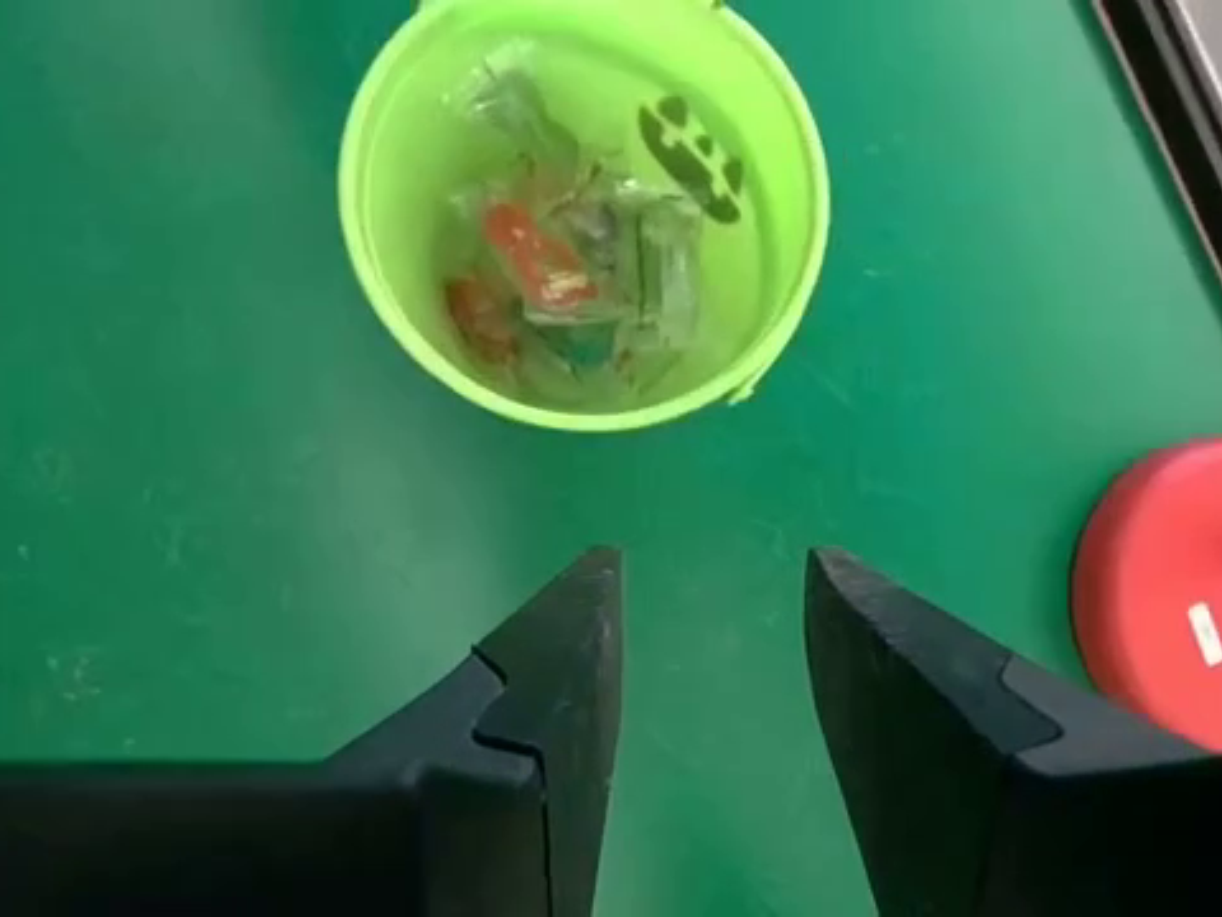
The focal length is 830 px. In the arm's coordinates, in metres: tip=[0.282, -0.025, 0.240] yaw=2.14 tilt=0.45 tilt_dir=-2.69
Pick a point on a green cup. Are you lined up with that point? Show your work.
Green cup: at (584, 205)
Where the gripper would land: (645, 546)
Gap right in the picture ≈ -0.026 m
Gap up in the picture ≈ 0.133 m
Picture right, in the arm's axes = (cos(yaw), sin(yaw)) = (cos(2.14), sin(2.14)) = (-0.539, 0.842)
Picture up, in the arm's axes = (-sin(yaw), cos(yaw)) = (-0.842, -0.539)
Move = gap right · picture right + gap up · picture up = -0.026 · (-0.539, 0.842) + 0.133 · (-0.842, -0.539) = (-0.098, -0.094) m
New position = tip + move = (0.282, -0.025) + (-0.098, -0.094) = (0.184, -0.119) m
Distance to move = √((-0.098)² + (-0.094)²) = 0.136 m
Lined up (within 0.02 m)? 0.136 ≥ 0.02, so no
